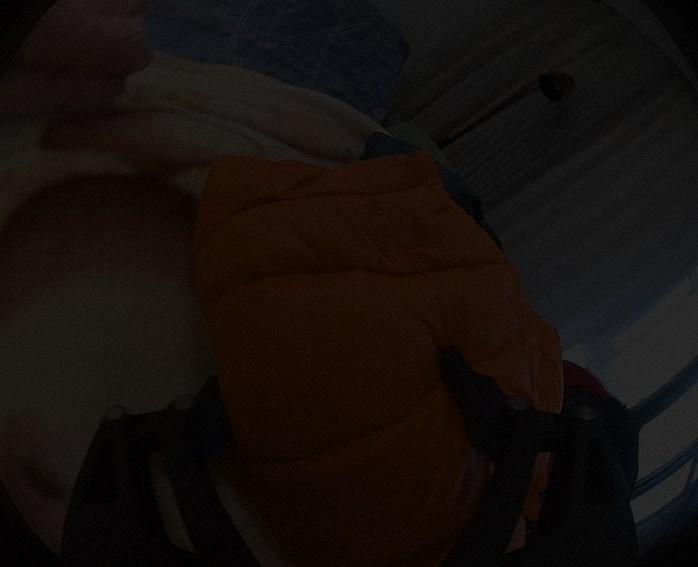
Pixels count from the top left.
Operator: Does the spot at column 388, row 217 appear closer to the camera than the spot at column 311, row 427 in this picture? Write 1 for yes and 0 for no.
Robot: 0
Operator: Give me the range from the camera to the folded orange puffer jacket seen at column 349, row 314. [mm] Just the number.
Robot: 90
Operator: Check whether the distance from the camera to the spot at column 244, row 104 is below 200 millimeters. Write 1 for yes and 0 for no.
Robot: 0
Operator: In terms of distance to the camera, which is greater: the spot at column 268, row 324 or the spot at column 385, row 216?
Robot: spot at column 385, row 216
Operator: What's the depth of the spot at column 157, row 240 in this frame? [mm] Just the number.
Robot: 104
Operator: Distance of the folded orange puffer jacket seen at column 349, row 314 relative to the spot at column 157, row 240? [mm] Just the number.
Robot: 98
